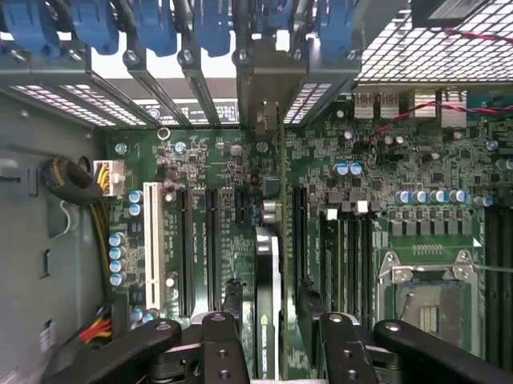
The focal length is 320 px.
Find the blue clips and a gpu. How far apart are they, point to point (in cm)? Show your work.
Blue clips: at (212, 24), depth: about 10.3 cm
Gpu: at (266, 273), depth: about 15.6 cm
Offset in the image plane: about 9.7 cm
Depth offset = 15.6 - 10.3 = 5.3 cm
Total distance = sqrt(offset in the image plane^2 + depth offset^2) = sqrt(9.7^2 + 5.3^2) = 11.1 cm
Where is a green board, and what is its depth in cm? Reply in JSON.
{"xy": [417, 160], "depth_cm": 23.0}
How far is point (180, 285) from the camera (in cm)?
22.3
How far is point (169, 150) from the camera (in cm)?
22.4
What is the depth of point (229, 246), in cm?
22.6
